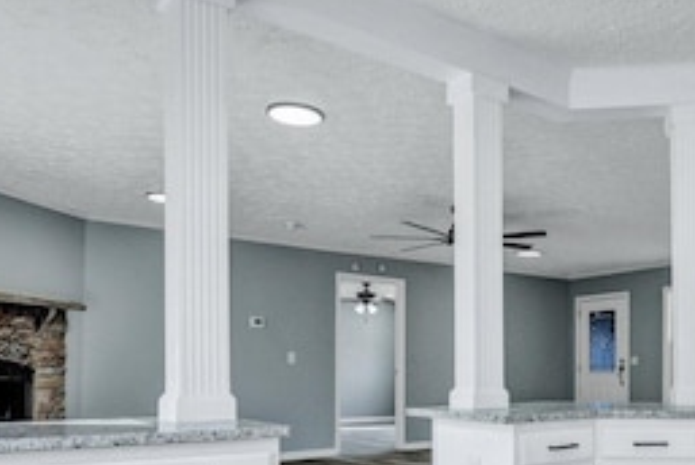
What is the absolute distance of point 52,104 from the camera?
4.62 m

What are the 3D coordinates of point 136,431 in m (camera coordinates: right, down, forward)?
(-0.59, 0.58, 2.32)

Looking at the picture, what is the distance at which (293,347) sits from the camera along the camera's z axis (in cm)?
862

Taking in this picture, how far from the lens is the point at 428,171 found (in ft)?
18.3

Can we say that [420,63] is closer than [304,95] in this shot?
Yes

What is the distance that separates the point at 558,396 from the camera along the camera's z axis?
10.5 meters

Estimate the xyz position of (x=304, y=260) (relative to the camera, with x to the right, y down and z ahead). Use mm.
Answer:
(-424, 347, 8856)

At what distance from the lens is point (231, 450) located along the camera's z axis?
2.37m

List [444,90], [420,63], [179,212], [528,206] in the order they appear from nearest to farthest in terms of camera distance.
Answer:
[179,212] < [420,63] < [444,90] < [528,206]

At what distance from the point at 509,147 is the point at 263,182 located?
6.74ft

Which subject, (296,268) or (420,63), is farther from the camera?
(296,268)

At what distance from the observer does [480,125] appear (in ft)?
11.3

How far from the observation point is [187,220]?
2668 millimetres

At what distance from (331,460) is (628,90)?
18.4 feet

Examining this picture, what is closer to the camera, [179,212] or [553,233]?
[179,212]

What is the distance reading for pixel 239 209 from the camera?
710 cm

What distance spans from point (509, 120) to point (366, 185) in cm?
187

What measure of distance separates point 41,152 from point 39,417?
8.19ft

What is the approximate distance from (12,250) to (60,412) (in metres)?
1.40

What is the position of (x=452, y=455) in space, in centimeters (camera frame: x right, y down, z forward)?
(45, 97, 321)

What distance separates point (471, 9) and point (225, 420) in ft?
6.23

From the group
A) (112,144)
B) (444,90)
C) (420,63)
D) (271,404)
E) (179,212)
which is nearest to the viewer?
(179,212)

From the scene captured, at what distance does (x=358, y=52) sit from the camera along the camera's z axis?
11.0 feet
